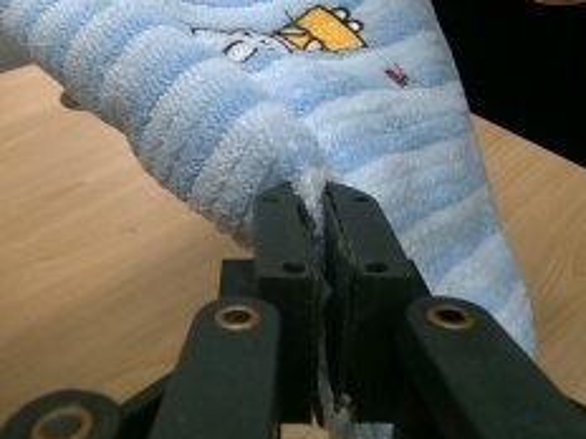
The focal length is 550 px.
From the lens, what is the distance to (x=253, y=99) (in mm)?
120

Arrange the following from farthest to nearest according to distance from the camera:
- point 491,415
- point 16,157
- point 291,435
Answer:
point 16,157
point 291,435
point 491,415

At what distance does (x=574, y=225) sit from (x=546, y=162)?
74 millimetres

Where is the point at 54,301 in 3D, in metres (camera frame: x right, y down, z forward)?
(-0.136, 0.047, 0.305)

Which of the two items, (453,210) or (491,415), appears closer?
(491,415)

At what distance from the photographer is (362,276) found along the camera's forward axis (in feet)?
0.261

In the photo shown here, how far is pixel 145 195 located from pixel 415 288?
1.056ft

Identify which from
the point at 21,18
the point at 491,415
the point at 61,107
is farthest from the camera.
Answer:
the point at 61,107

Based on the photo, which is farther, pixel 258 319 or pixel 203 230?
pixel 203 230

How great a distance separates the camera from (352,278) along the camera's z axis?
0.265ft

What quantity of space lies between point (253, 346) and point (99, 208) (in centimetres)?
32.4

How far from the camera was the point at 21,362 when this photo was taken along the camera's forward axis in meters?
0.276

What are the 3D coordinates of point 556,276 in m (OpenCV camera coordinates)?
(0.166, 0.036, 0.359)

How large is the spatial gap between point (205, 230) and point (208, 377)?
300 mm

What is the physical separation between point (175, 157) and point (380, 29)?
0.092 metres

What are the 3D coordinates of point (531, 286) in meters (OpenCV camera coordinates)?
(0.147, 0.041, 0.351)

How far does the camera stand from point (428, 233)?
157 millimetres

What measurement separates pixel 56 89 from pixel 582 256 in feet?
1.418

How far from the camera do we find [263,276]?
7.9 cm

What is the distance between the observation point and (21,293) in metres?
0.306

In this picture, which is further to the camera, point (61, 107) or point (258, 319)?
point (61, 107)

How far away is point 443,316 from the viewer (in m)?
0.074

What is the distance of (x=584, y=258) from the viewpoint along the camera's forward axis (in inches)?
14.75
